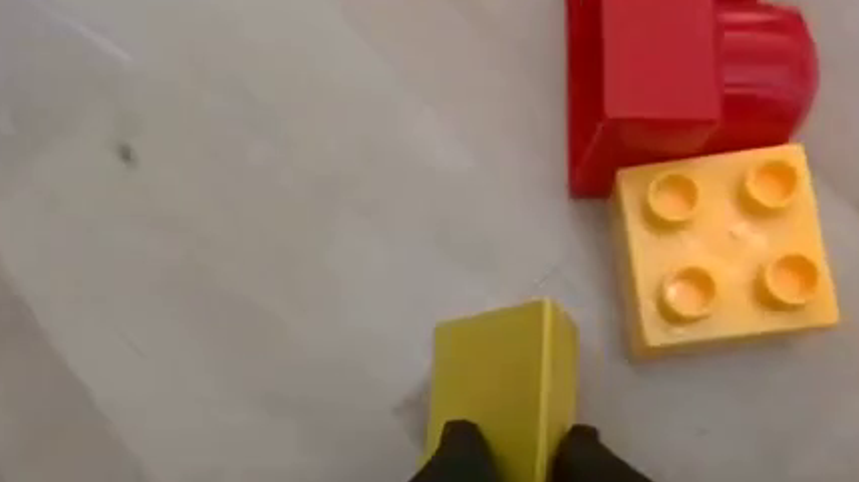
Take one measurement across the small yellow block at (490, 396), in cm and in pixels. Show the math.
True span ≈ 2.2 cm
Opposite edges: (431, 392), (575, 404)
Span in pixels = √((575 − 431)² + (404 − 392)²) = 144 px
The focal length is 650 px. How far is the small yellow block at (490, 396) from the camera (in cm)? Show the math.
Distance = focal length × true span ÷ span in pixels = 650 × 2.2 ÷ 144 = 9.9 cm
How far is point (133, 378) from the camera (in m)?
0.106
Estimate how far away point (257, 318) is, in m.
0.105
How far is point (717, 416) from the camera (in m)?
0.098
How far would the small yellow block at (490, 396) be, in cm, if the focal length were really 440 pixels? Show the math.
Distance = focal length × true span ÷ span in pixels = 440 × 2.2 ÷ 144 = 6.7 cm
